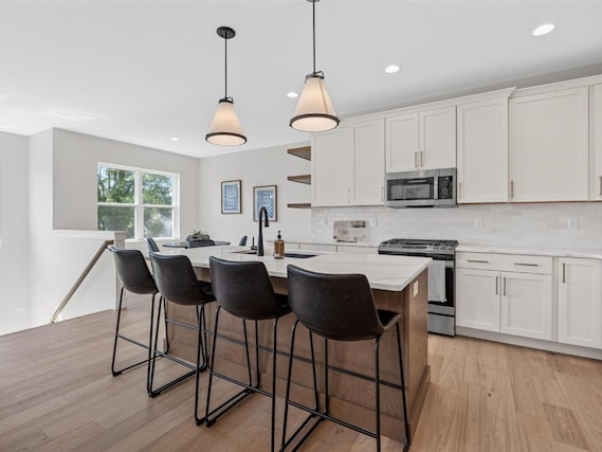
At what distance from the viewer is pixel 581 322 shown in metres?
2.74

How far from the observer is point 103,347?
287 cm

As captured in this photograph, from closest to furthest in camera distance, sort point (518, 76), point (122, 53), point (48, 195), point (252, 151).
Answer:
1. point (122, 53)
2. point (518, 76)
3. point (48, 195)
4. point (252, 151)

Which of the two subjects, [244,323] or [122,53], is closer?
[244,323]

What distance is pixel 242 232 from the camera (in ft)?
20.9

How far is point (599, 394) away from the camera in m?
2.21

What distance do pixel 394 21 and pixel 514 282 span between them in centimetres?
242

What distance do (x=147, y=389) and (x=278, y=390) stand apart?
34.8 inches

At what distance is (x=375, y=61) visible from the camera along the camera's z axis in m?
2.92

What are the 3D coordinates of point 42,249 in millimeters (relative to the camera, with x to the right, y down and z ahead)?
(-3922, 353, 4879)

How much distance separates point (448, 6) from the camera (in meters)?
2.18

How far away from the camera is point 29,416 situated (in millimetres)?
1888

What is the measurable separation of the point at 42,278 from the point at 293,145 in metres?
4.55

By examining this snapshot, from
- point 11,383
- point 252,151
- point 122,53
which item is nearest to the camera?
point 11,383

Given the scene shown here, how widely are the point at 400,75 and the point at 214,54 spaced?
1.77 metres

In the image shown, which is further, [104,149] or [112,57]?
[104,149]

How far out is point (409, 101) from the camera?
12.6 ft

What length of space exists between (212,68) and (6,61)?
1787 mm

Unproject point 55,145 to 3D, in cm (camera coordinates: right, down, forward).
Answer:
(-360, -118, 471)

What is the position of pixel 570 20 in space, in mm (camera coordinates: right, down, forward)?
(1912, -1456, 2333)

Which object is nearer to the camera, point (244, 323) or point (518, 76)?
point (244, 323)

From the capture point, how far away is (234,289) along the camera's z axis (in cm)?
169

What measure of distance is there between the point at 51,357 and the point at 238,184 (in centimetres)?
423
